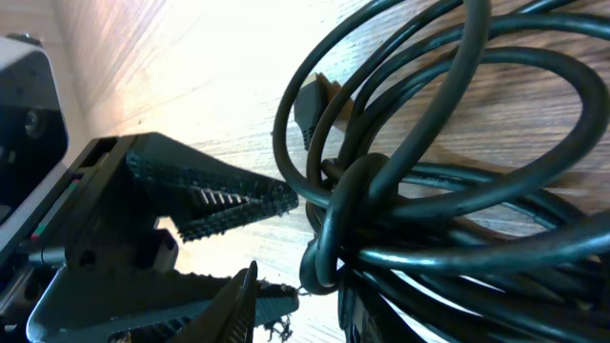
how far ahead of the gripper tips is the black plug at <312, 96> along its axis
Approx. 4.0 inches

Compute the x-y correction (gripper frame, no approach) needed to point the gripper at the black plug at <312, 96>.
Right: 0.2 inches, then up: 1.5 inches

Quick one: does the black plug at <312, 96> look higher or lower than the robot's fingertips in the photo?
Higher

